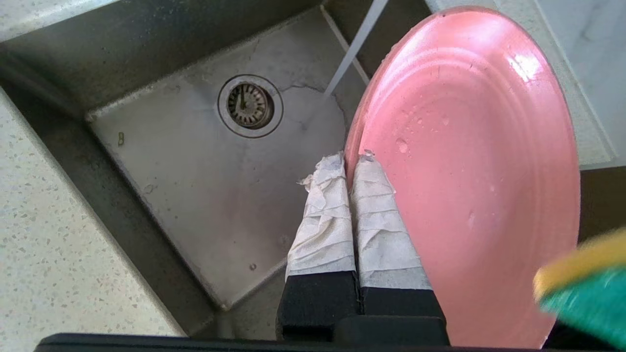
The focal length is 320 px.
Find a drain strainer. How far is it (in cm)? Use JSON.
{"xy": [248, 99], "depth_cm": 58.5}
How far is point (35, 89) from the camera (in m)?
0.351
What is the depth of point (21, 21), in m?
0.297
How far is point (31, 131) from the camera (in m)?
0.288
